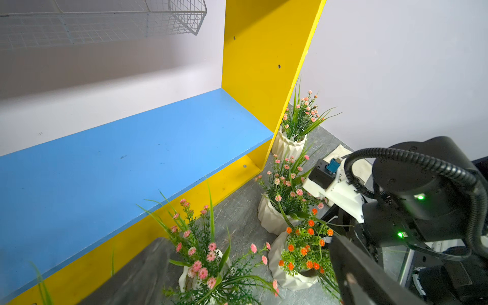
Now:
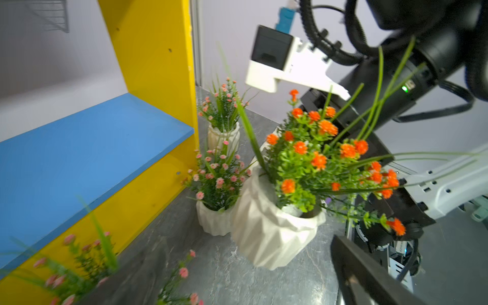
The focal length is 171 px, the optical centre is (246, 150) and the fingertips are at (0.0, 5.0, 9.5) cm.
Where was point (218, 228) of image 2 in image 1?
[274, 228]
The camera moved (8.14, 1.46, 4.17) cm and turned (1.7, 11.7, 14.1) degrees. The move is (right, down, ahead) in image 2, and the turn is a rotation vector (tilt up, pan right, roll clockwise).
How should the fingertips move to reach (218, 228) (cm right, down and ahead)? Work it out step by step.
In image 1: (274, 228)
Lens distortion: small
With the camera's turn undone = (274, 228) rotated by (-1.7, -11.7, -14.1) degrees = (258, 227)
Shift in x = 258 − 218 = 40 px
Pixels from centre = 258 − 246 = 12 px
Depth = (focal length × move right − pixels from centre × move ahead) ÷ shift = (171 × 8.14 − 12 × 4.17) ÷ 40 = (1391.94 − 50.04) ÷ 40 = 1341.9 ÷ 40 = 33.5 cm
Right of the camera ≈ -5.5 cm
Down from the camera ≈ 14.4 cm
From the fingertips = (right, down, depth) − fingertips = (-5.5, 14.4, 33.5) − (0.0, 5.0, 9.5) = (-5.5, 9.4, 24.0) cm
Between the fingers? no
